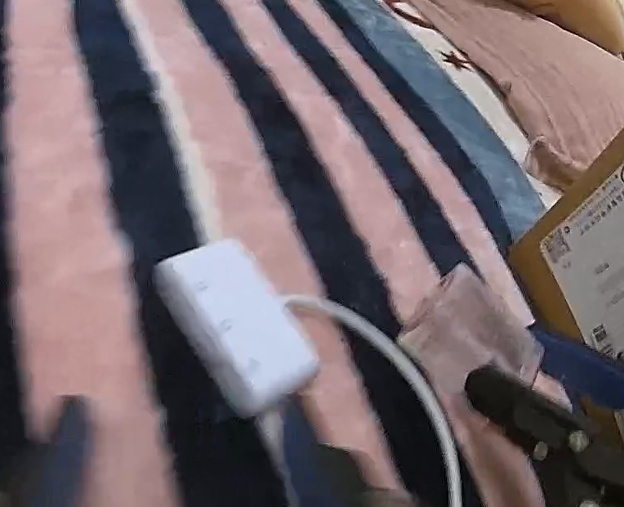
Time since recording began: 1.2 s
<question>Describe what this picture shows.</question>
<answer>A white block with a cable lies on a striped fabric surface, with a clear plastic-looking item, a cardboard box with a label and parts of a gripper nearby.</answer>
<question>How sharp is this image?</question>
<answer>It is rather blurry, with soft edges and little fine detail.</answer>
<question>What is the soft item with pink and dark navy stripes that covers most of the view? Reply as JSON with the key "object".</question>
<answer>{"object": "blanket"}</answer>
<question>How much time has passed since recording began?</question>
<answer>1.2 seconds</answer>
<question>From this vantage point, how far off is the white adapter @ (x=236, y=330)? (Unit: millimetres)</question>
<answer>141 millimeters</answer>
